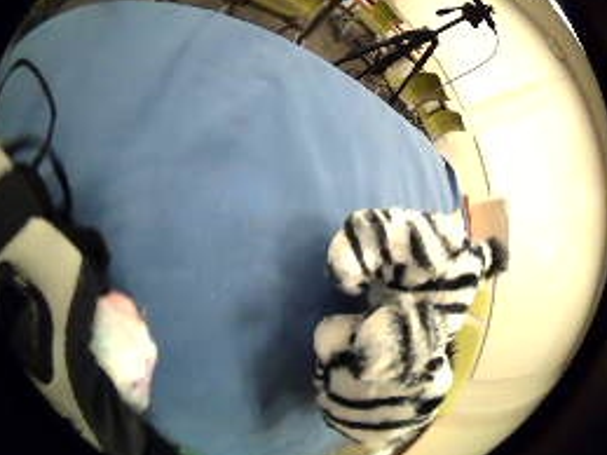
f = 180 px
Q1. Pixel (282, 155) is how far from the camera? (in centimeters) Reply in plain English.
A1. The distance between the lens and pixel (282, 155) is 9.1 centimetres.

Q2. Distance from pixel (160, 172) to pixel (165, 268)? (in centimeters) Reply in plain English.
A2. In the real scene, pixel (165, 268) and pixel (160, 172) are separated by 4.0 centimetres, point to point.

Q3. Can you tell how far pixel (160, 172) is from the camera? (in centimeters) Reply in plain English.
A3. In camera coordinates, pixel (160, 172) has a depth of 5.8 centimetres.

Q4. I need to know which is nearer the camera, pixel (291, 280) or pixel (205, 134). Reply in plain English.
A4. Of pixel (291, 280) and pixel (205, 134), the one in front from the camera's view is pixel (205, 134).

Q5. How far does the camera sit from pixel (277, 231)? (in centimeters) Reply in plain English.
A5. The picture puts pixel (277, 231) at a depth of 8.7 centimetres.

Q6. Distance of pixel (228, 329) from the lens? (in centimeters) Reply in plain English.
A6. The z-distance from the camera to pixel (228, 329) is 7.0 centimetres.

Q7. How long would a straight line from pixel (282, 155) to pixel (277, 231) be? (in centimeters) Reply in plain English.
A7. From pixel (282, 155) to pixel (277, 231) it is 4.1 centimetres.

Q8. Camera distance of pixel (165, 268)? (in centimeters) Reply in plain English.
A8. The z-distance from the camera to pixel (165, 268) is 5.8 centimetres.

